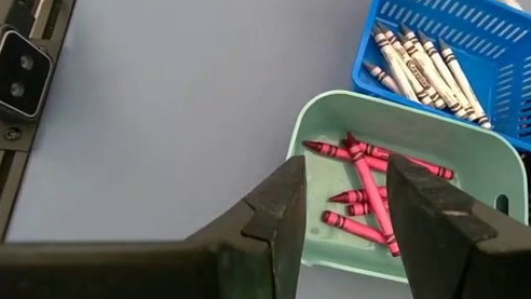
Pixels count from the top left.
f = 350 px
Is the teal tray at <326, 128> within 2 centimetres of the gripper's line of approach? Answer: no
I'd like the distance from the camera to the teal tray at <326, 128>. Answer in centimetres. Answer: 26.0 centimetres
